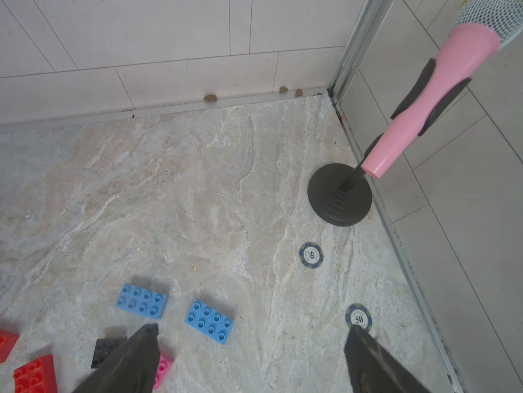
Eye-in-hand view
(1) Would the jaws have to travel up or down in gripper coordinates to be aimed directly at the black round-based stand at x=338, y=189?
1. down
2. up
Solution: 1
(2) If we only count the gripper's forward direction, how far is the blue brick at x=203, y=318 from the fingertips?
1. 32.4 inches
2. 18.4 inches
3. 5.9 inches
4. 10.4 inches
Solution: 3
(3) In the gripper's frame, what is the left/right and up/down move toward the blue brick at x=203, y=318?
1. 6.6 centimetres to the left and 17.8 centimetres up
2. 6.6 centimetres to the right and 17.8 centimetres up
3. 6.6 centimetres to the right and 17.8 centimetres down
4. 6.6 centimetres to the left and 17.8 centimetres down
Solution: 4
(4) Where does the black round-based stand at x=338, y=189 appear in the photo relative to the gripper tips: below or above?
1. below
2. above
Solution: 2
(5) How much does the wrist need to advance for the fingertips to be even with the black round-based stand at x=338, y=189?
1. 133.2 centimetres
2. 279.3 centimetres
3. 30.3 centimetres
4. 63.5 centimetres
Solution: 3
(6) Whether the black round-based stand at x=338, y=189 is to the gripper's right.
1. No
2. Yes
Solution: 2
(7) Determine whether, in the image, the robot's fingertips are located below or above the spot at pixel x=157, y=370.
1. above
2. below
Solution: 1
